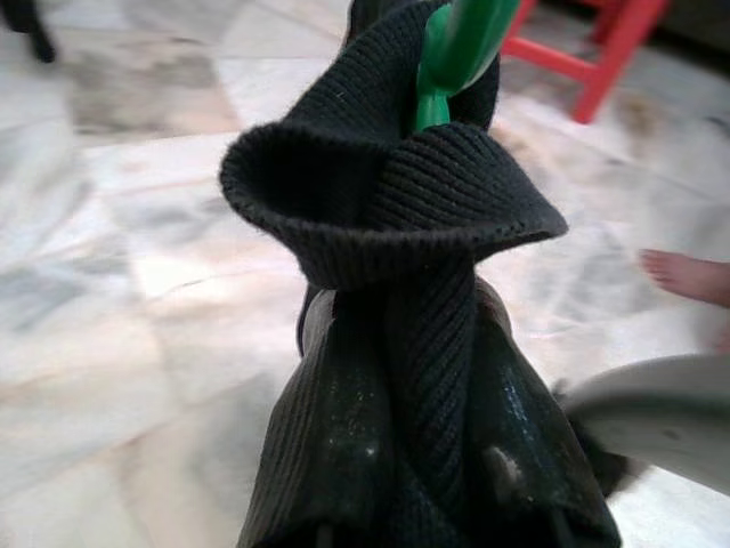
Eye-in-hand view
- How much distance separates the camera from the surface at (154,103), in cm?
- 98.7 cm, roughly.
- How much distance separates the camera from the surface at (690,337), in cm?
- 95.0 cm, roughly.
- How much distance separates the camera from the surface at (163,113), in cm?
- 97.8 cm, roughly.
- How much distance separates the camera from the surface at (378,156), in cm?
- 6.6 cm, roughly.
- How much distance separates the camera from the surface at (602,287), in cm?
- 97.9 cm, roughly.
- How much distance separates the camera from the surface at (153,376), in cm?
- 76.0 cm, roughly.
